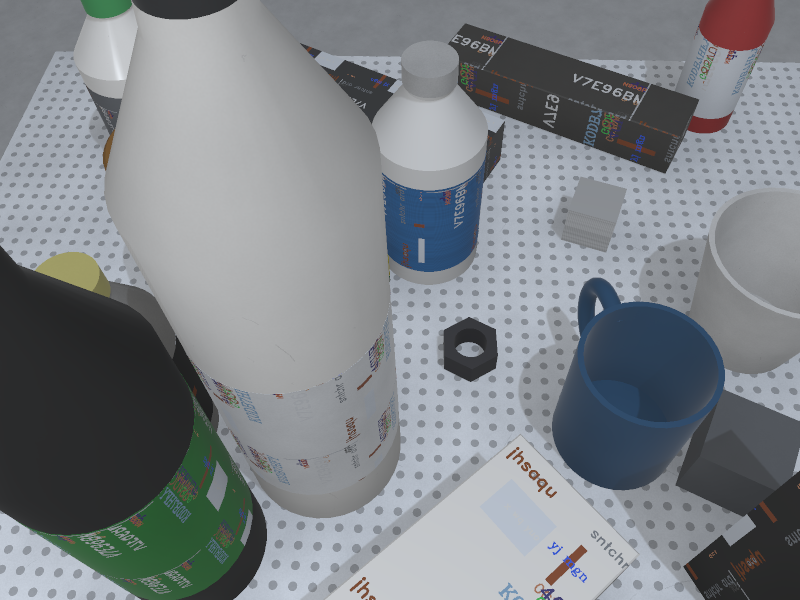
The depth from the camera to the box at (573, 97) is 52.9cm.
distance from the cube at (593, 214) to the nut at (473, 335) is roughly 11.5cm
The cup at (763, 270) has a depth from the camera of 45.4cm.
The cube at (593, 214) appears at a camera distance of 47.4cm.
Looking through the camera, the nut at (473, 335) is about 45.2cm away.
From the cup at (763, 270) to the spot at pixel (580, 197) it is 12.3cm.
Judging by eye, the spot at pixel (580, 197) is 48.2cm from the camera.
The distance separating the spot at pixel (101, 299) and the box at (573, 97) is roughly 39.8cm.
